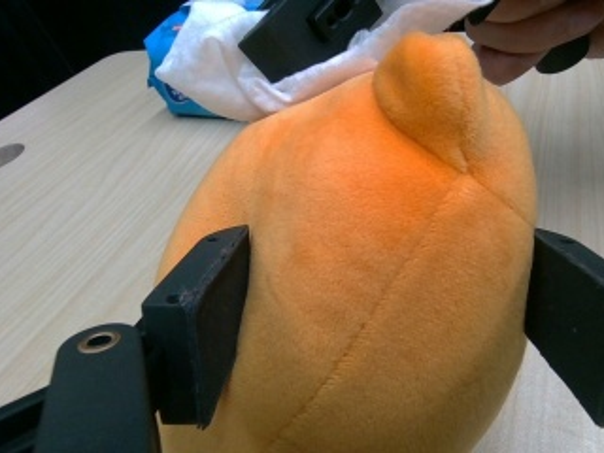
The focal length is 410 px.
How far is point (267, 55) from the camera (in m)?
0.115
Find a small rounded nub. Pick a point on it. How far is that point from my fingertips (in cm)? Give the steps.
Where the fingertips would meet: pixel (382, 254), depth ≈ 11.4 cm
Small rounded nub: pixel (429, 89), depth ≈ 7.2 cm
Ahead = object depth - fingertip depth = 7.2 - 11.4 = -4.2 cm
Right of the fingertips ≈ 0.5 cm
Down from the fingertips ≈ -3.2 cm
Straight-line distance = √(ahead² + right² + down²) = √((-4.2)² + 0.5² + (-3.2)²) = 5.3 cm
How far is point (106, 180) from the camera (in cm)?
31.6
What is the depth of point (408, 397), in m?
0.072
